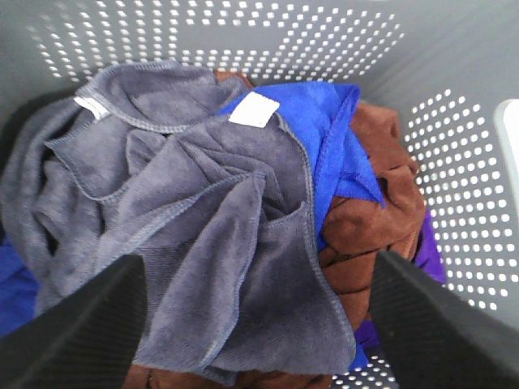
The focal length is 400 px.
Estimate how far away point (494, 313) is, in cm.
28.8
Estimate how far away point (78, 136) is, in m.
0.291
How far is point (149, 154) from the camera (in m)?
0.290
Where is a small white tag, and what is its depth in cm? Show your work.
Pixel: (256, 109)
Edge pixels: (241, 102), (267, 121)
Size in the image = sqrt((267 - 241)**2 + (121 - 102)**2) = 32 px
Physical size ~ 2.4 cm
Depth = focal length * physical size / size in the image = 400 * 2.4 / 32 = 30.0 cm
